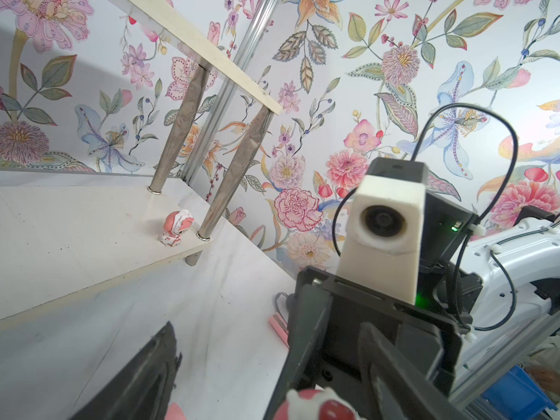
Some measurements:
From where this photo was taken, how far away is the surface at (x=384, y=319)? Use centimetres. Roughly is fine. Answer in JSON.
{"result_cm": 14}
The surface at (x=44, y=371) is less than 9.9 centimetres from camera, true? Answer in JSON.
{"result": false}
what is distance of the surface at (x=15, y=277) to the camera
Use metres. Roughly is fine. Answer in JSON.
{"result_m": 0.23}
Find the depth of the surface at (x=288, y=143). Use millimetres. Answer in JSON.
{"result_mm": 764}
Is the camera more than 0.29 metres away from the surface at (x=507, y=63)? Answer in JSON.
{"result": true}
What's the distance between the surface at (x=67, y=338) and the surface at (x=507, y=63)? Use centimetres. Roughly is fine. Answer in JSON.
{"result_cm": 97}
